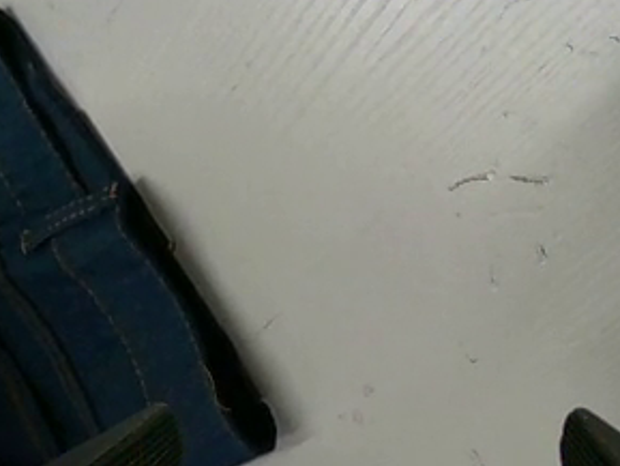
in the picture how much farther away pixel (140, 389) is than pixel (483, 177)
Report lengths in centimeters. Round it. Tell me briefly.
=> Seen from the camera, pixel (140, 389) lies further off than pixel (483, 177) by about 9 cm.
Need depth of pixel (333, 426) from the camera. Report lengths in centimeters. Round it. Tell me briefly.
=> Looking through the camera, pixel (333, 426) is about 36 cm away.
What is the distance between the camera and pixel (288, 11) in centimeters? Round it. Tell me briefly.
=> From the lens, pixel (288, 11) is about 32 cm away.
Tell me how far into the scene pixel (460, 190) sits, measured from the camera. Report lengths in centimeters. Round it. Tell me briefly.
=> Along the camera's viewing axis, pixel (460, 190) is 30 cm out.
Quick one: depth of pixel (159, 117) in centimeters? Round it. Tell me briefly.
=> Pixel (159, 117) appears at a camera distance of 36 cm.
